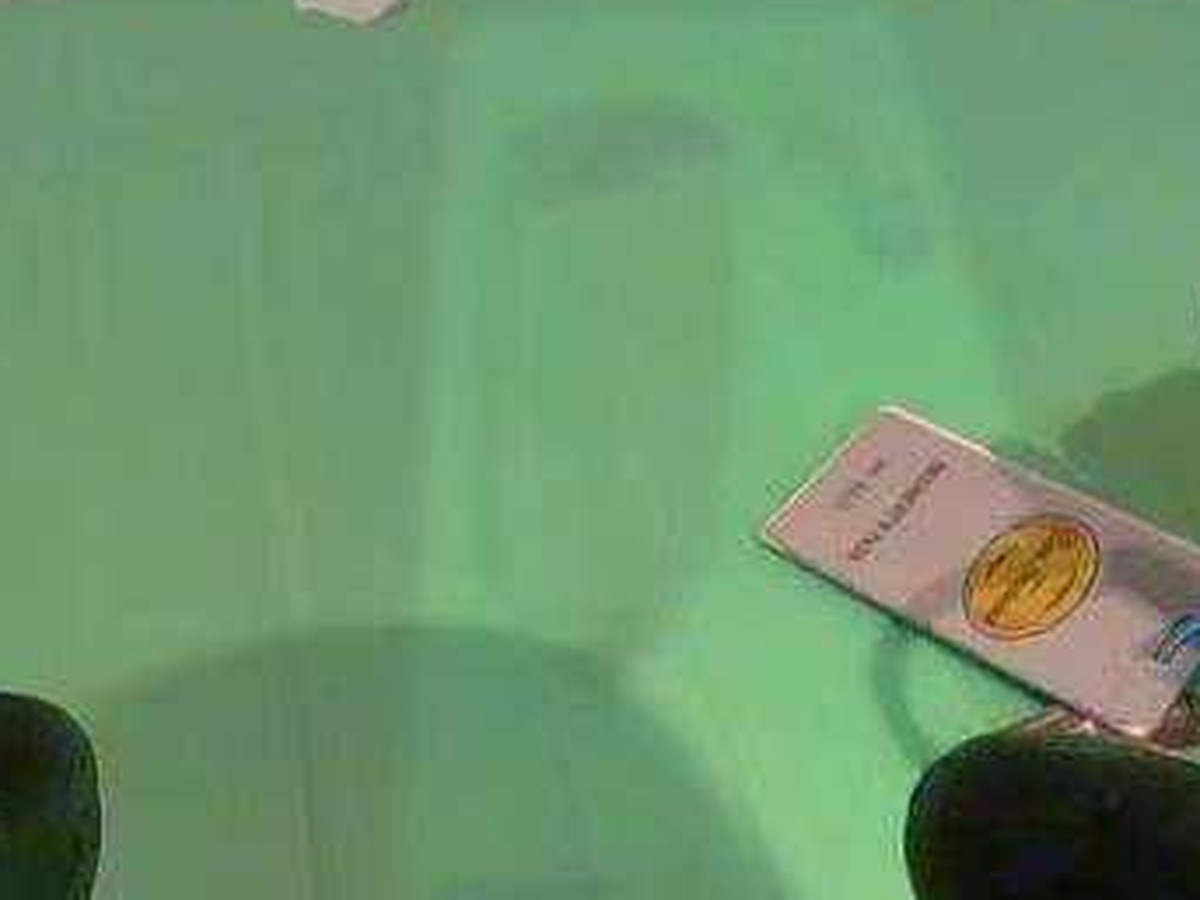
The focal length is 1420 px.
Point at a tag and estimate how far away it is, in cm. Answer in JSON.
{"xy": [1005, 565], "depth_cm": 27.9}
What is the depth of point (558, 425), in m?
0.310
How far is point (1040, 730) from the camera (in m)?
0.258
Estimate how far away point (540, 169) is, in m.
0.361
